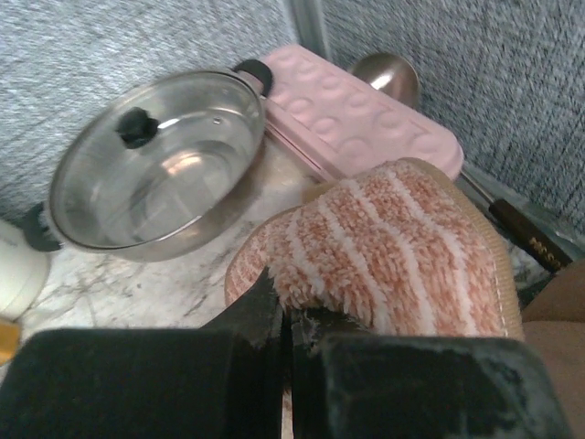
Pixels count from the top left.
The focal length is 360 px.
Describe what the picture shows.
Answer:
A dark gripper holds a striped pink and white cloth above a marbled surface, with a lidded metal pot, a pink box-like item with round bumps and a dark-handled metal utensil near grey textured panels.
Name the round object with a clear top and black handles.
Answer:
A metal pot with a glass lid
What's the distance between the spot at <128, 291> and the pink striped cloth at <402, 238> (centimetres)?
Answer:
~38.9 centimetres
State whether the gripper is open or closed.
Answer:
The gripper is closed on the cloth.
Pick the farther one: the spot at <250, 358> or the spot at <336, 68>.
Answer:
The spot at <336, 68>
Which is the closer of the two, the pink striped cloth at <402, 238> or the spot at <28, 329>?
Answer:
The pink striped cloth at <402, 238>
Would you say the spot at <479, 145> lies more than 20 centimetres from where the camera is?
Answer:
Yes
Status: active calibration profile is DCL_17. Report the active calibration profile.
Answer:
The active calibration profile is DCL_17.
